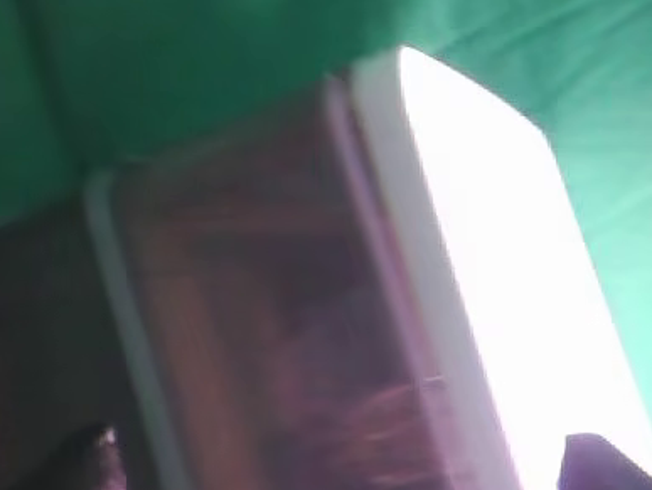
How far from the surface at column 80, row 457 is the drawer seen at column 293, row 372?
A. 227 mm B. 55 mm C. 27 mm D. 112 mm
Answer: D.
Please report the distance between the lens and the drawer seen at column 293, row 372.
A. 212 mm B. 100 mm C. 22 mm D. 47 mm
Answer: A.
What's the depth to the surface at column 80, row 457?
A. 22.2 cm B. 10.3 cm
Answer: B.
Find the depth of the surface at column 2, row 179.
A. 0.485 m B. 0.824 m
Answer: A.
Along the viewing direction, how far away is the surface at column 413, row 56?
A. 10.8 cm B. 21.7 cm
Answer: B.
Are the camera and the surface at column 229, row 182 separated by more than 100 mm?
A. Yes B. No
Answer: A.
